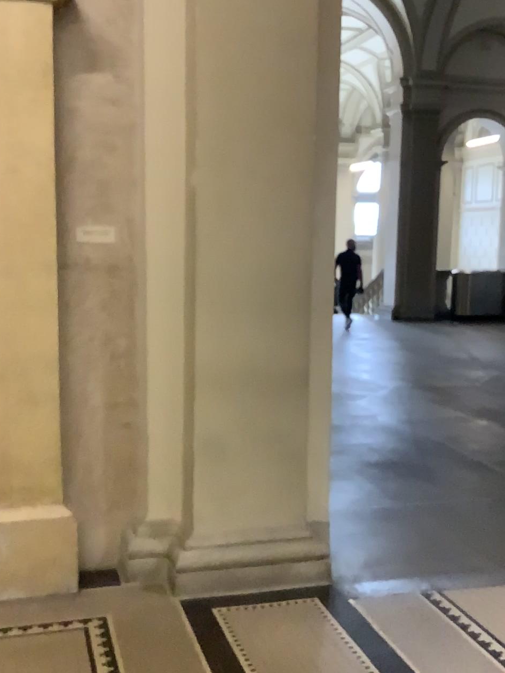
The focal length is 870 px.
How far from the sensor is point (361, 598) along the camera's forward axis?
3.81 meters

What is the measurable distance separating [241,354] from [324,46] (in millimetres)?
1445

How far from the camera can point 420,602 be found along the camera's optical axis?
377cm

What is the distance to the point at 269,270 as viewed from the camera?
3.85 m

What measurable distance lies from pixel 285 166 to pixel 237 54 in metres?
0.52

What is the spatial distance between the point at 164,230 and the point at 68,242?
0.46 metres

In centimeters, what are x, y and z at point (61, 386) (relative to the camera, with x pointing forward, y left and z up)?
(403, 89, -23)

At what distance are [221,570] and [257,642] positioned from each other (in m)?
0.54

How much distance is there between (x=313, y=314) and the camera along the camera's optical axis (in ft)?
13.5

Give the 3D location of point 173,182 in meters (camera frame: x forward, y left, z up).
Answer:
(3.78, 0.35, 0.67)

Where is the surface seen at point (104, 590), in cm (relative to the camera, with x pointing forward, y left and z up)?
(385, 66, -114)

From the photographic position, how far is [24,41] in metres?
3.56

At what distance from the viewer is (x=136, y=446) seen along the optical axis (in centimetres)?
406

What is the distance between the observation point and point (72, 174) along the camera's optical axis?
3903mm

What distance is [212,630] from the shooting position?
11.4 feet

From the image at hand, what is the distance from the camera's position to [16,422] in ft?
12.2
